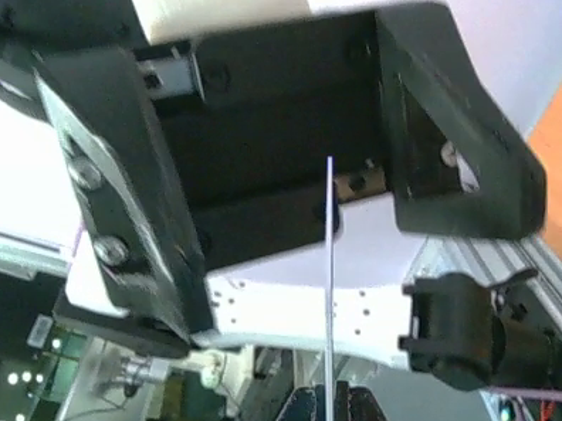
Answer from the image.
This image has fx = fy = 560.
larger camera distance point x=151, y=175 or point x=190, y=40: point x=190, y=40
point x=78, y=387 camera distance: 88.1 cm
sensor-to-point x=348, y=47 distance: 15.9 cm
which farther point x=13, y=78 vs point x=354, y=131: point x=13, y=78
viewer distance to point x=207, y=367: 144.9 cm
